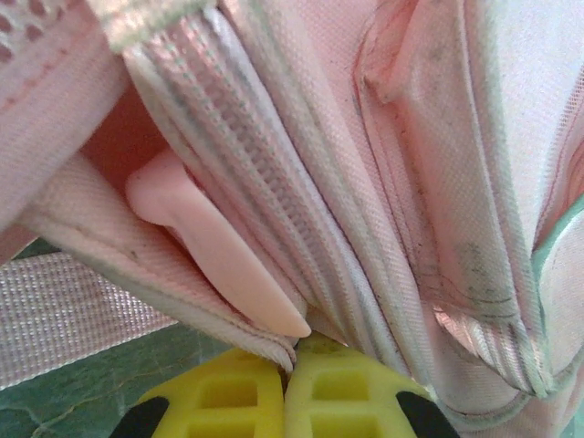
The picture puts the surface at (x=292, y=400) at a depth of 6 cm.
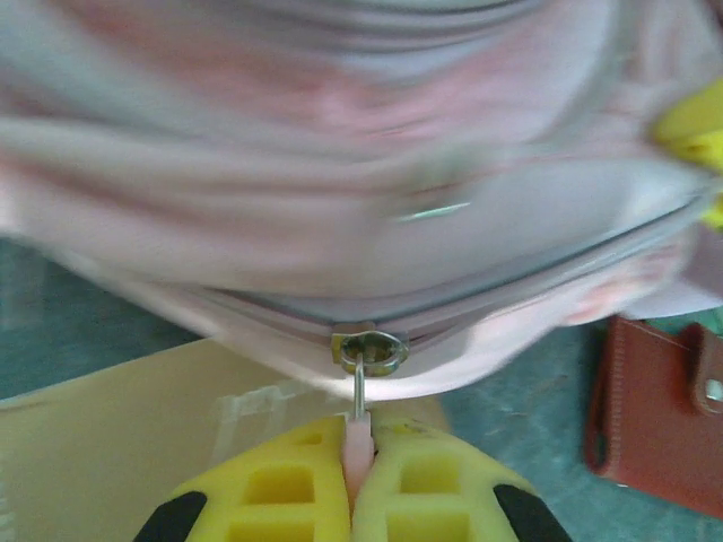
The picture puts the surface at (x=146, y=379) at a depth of 13 cm.
